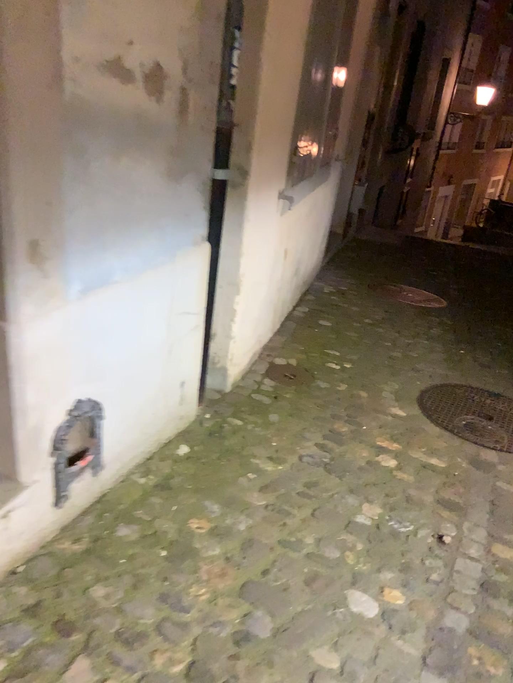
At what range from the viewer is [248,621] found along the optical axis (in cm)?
152

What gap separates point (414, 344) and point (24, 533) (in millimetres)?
2914

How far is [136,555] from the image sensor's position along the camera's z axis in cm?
168

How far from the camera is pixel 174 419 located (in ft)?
7.68

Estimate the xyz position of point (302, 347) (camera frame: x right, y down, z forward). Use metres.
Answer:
(0.29, 0.08, 3.49)

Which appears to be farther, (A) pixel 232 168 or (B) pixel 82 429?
(A) pixel 232 168

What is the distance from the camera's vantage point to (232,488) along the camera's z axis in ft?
6.75

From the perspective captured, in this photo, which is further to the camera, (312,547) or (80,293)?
(312,547)

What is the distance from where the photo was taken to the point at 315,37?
291 cm

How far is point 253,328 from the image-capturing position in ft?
10.2

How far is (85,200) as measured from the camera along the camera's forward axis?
1.47 meters

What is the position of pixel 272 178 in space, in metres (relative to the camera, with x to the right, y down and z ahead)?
(0.08, -0.76, 2.76)

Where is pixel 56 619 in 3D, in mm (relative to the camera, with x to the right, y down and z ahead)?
(-506, 724, 1438)

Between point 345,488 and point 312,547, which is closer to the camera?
point 312,547

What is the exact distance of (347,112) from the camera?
477 centimetres

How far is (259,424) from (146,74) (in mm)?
1515

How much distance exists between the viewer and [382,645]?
5.02 feet

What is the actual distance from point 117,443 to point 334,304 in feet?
9.05

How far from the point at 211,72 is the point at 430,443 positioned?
1.85 meters

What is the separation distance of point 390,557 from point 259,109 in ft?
5.71

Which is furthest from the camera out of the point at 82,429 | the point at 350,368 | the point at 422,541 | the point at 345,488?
the point at 350,368

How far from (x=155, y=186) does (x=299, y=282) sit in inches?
102

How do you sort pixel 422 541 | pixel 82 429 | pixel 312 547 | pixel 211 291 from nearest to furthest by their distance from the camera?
pixel 82 429, pixel 312 547, pixel 422 541, pixel 211 291
